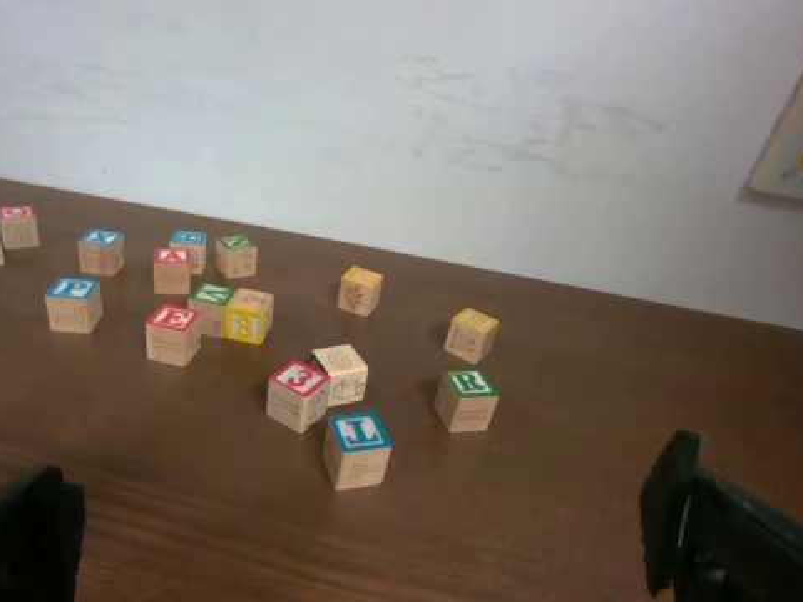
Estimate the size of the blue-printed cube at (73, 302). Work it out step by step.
True span ≈ 4.0 cm
Edge pixels: (73, 278), (73, 331)
Span in the image = 331 − 278 = 53 px
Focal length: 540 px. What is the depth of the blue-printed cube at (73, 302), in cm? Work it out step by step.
Distance = focal length × true span ÷ span in the image = 540 × 4.0 ÷ 53 = 40.8 cm
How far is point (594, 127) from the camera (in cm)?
52.7
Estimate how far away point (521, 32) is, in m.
0.499
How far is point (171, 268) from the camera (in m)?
0.470
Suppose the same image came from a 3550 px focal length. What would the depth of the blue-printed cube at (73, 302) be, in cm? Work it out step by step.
Distance = focal length × true span ÷ span in the image = 3550 × 4.0 ÷ 53 = 267.9 cm
